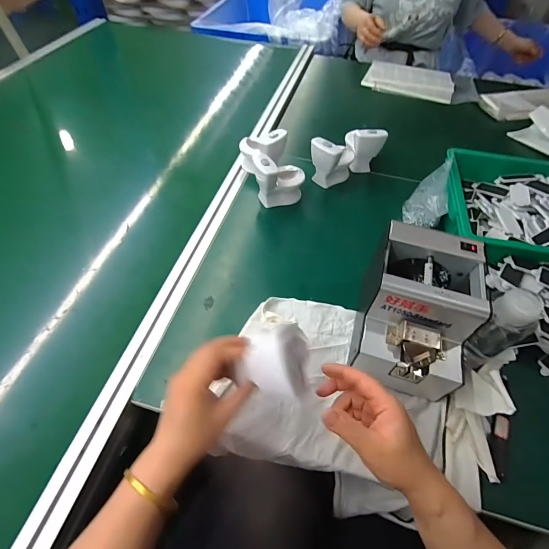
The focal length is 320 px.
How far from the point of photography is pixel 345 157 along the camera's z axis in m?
0.68

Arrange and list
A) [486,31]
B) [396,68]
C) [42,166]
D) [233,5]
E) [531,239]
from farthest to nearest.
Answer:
[233,5] → [42,166] → [486,31] → [396,68] → [531,239]

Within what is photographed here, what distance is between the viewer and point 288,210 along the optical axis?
0.67m

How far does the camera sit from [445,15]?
105.8 centimetres

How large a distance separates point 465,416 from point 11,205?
1.61 m

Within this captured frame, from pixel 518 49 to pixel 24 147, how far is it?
1.84m

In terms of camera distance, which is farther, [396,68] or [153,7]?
[153,7]

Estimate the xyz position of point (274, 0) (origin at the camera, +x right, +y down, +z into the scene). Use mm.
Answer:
(-1, -1275, 1502)

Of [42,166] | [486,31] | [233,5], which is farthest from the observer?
[233,5]

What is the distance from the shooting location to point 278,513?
557mm

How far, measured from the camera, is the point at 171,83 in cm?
248.2

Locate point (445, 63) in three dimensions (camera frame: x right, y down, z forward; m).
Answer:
(0.695, -0.856, 1.309)

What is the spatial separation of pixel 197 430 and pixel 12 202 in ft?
4.68

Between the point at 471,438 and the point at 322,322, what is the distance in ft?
0.78

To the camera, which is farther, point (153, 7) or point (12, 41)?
point (153, 7)

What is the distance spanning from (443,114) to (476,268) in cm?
69.6

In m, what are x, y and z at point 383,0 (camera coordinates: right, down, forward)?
(0.362, -0.910, 1.073)

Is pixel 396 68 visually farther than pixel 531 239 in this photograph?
Yes

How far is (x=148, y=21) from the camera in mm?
2140

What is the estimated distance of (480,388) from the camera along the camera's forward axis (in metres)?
0.41

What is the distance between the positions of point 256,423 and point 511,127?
0.97 m

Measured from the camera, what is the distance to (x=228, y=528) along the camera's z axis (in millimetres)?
503

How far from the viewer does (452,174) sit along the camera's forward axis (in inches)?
23.72
